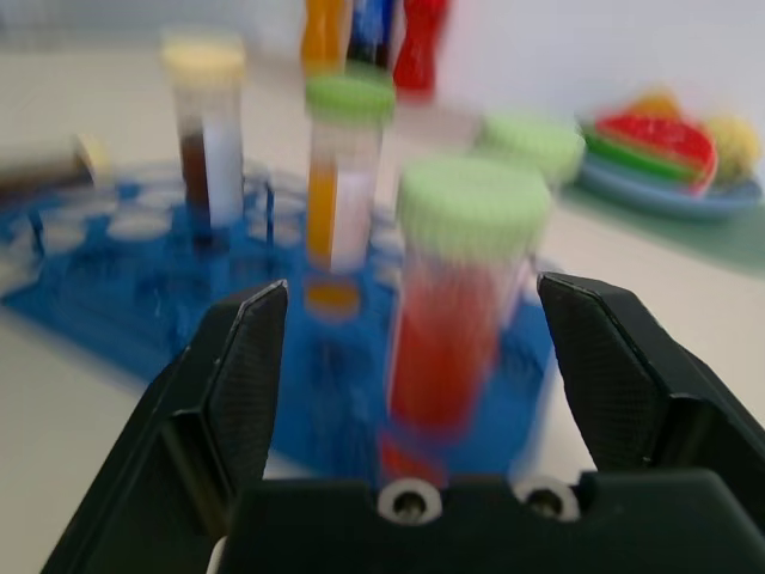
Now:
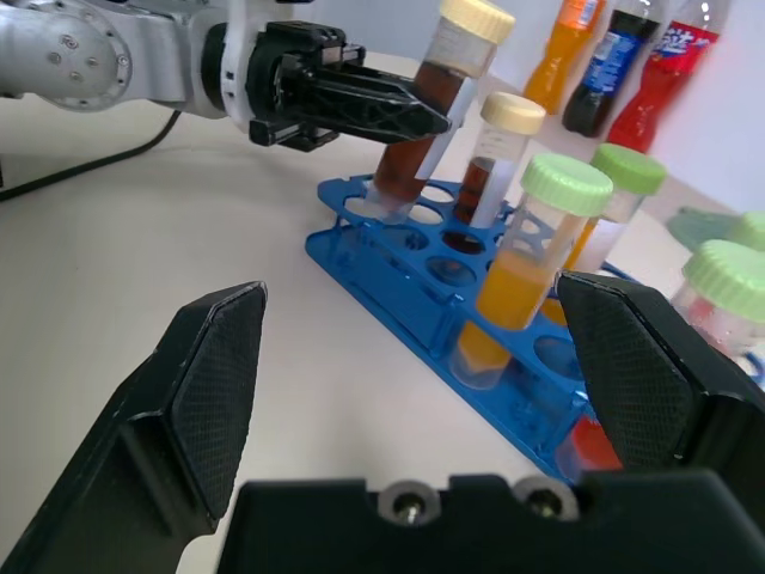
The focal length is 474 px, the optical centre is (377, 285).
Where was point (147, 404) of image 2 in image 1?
on the gripper
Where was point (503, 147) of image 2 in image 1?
[210, 114]
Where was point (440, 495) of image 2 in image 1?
on the gripper
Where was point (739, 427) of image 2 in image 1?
on the gripper
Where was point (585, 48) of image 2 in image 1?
[344, 1]
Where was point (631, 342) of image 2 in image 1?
on the gripper
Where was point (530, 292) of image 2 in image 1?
hidden
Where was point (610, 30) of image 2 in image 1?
out of view
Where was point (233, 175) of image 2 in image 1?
out of view
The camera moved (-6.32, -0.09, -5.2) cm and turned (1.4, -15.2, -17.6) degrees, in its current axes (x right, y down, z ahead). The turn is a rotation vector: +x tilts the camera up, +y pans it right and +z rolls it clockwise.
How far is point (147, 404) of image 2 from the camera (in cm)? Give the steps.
Match in image 1: it moves with the camera, so can't triangulate
Depth ≈ 6.0 cm
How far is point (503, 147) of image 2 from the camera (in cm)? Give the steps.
Match in image 1: (210, 114)
Lens distortion: small
Without the rotation = (210, 114) rotated by (-1.4, 15.2, 17.6) degrees = (395, 112)
Shift in x = 395 − 503 = -108 px
Pixels from centre = 395 − 377 = 18 px
Depth = (focal length × move right − pixels from centre × move ahead) ÷ shift = (474 × (-6.32) − 18 × (-5.2)) ÷ (-108) = (-2995.68 − (-93.6)) ÷ (-108) = -2902.08 ÷ (-108) = 26.9 cm
